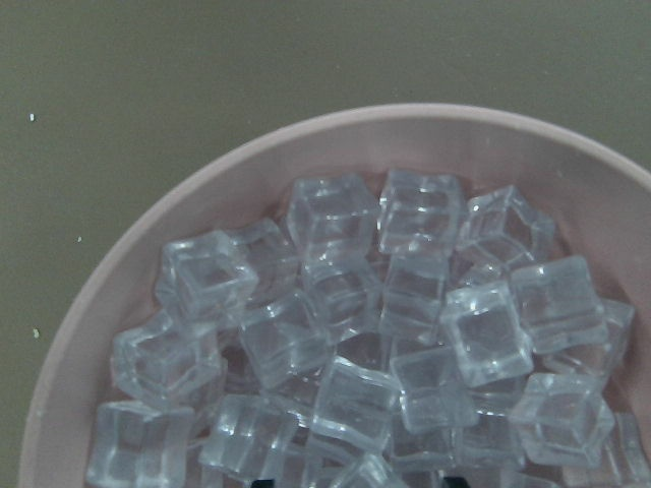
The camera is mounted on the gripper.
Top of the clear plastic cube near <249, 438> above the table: 6 centimeters
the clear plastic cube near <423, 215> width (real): 3 centimeters
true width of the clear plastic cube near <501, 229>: 3 centimeters
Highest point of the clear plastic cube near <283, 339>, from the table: 6 centimeters
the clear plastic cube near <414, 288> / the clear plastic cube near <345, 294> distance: 2 centimeters
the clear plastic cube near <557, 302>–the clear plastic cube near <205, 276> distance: 10 centimeters
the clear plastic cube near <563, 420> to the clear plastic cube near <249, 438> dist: 10 centimeters
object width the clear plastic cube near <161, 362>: 3 centimeters
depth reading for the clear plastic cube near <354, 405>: 15 centimeters
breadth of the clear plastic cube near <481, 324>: 2 centimeters
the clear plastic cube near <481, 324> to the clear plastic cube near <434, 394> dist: 3 centimeters
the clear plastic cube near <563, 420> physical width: 3 centimeters
